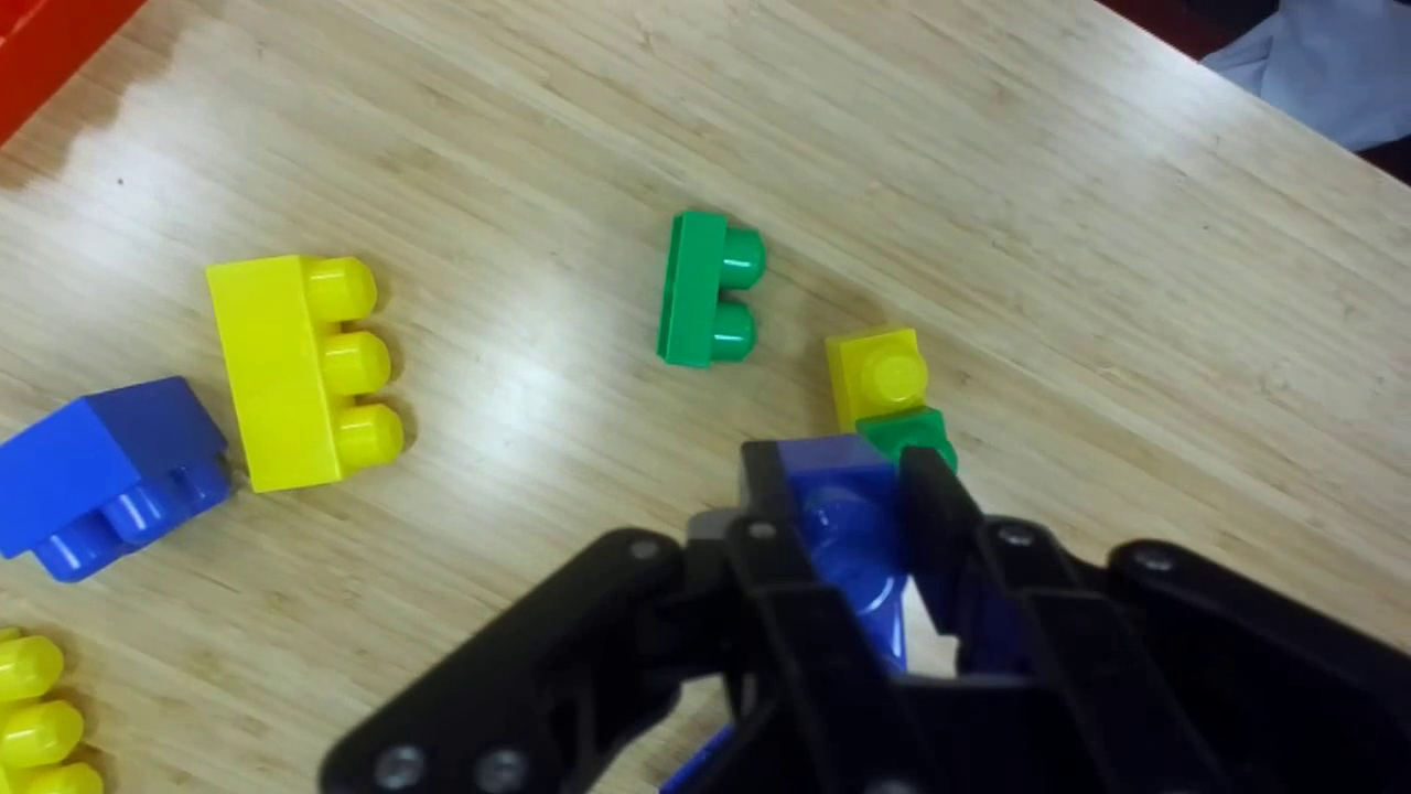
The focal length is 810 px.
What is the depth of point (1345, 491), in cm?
38.5
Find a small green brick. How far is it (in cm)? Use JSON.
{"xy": [693, 292], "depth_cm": 33.5}
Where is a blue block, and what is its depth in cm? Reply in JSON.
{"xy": [842, 501], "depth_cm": 16.0}
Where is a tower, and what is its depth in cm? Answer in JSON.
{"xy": [872, 374], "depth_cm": 32.0}
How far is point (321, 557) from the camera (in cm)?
38.3
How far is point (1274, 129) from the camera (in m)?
0.36
